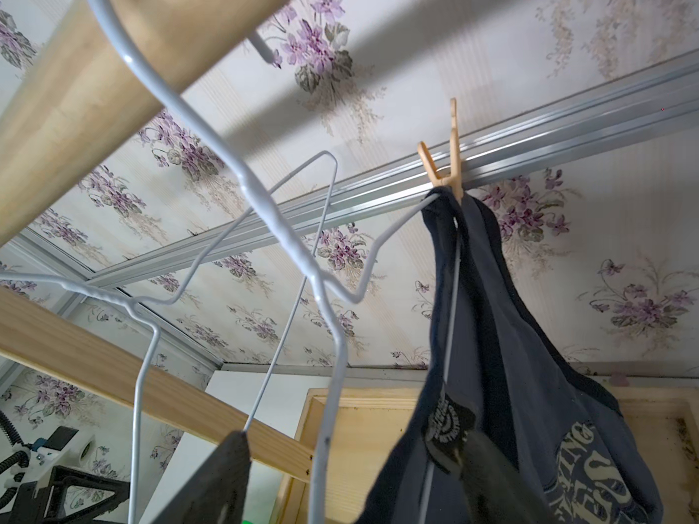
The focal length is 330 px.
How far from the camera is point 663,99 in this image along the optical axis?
21.4 centimetres

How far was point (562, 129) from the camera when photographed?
24.2 cm

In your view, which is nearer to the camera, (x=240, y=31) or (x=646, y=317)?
(x=240, y=31)

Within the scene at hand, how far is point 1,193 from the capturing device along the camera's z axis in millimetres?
134

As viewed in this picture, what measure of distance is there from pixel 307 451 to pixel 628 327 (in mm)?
510

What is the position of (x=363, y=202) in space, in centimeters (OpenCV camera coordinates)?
(1.5, -5.8, 34.9)

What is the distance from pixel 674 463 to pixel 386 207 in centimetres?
42.0

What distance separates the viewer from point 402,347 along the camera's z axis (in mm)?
618

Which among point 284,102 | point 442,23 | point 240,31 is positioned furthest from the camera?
point 284,102

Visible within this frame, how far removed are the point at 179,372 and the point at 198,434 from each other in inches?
22.35

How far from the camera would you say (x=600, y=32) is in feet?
0.728

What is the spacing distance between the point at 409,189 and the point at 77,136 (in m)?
0.257

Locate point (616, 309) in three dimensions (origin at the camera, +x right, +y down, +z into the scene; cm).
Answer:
(31.9, 5.3, 39.9)

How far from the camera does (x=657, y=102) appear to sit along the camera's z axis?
0.215 metres

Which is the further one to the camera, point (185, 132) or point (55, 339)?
point (185, 132)

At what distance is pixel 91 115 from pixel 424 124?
0.268 m

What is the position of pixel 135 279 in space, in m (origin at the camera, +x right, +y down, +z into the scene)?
(-0.415, 0.032, 0.653)

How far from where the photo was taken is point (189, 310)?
79.7 centimetres

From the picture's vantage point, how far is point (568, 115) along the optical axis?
0.243m

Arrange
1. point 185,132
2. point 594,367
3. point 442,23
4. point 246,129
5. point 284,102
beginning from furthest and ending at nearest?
point 594,367, point 185,132, point 246,129, point 284,102, point 442,23

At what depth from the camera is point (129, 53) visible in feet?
0.237

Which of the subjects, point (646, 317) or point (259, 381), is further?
point (259, 381)

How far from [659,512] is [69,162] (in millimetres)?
484
